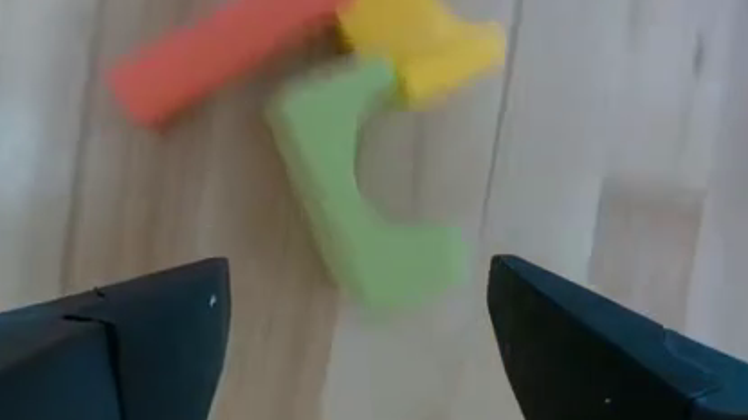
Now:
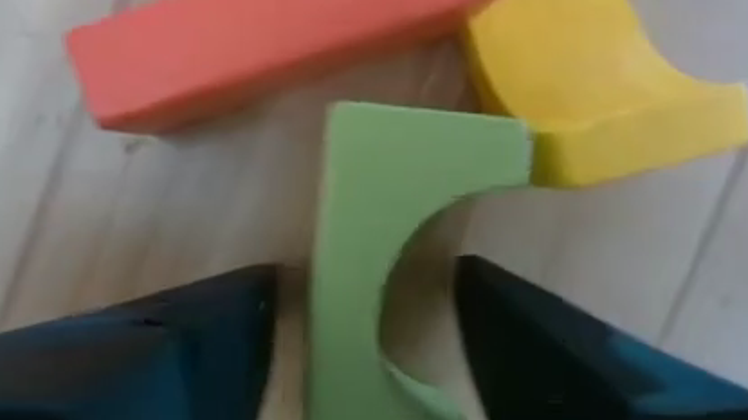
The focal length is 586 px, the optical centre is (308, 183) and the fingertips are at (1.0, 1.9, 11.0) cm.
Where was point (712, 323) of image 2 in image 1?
[512, 185]
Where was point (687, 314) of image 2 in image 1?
[497, 184]
